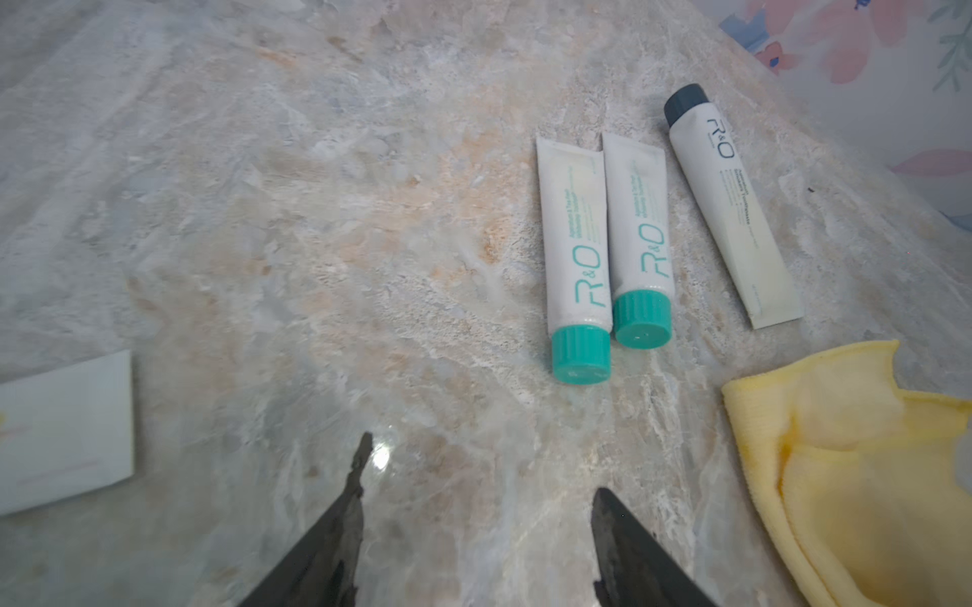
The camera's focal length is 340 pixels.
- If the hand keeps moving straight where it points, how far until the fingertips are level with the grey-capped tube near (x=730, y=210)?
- The grey-capped tube near (x=730, y=210): 16.9 centimetres.
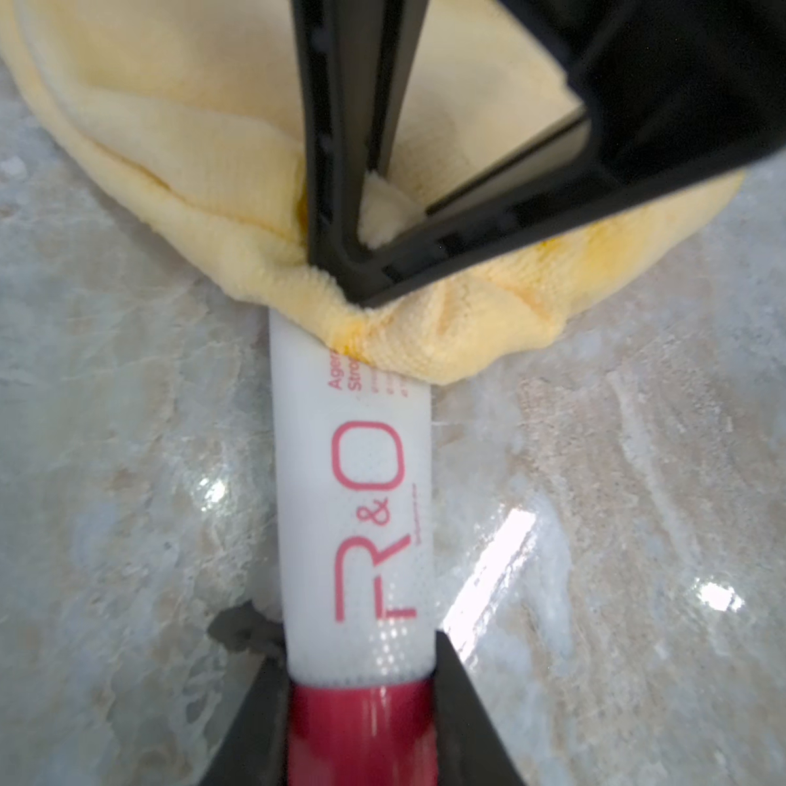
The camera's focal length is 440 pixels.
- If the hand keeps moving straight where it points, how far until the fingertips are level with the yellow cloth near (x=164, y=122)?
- The yellow cloth near (x=164, y=122): 5.3 centimetres.
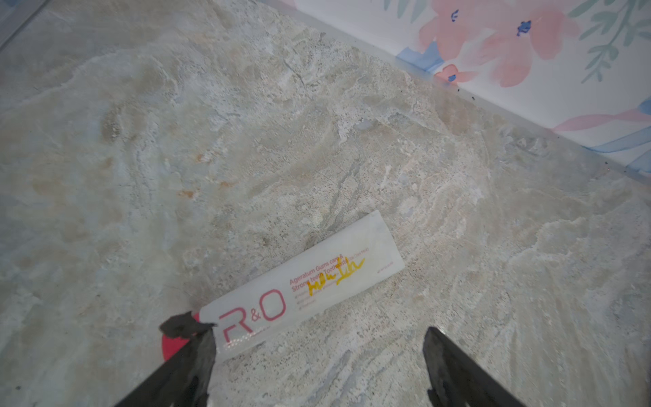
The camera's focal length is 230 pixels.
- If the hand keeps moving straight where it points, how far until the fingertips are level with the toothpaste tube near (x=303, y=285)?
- The toothpaste tube near (x=303, y=285): 4.4 centimetres.
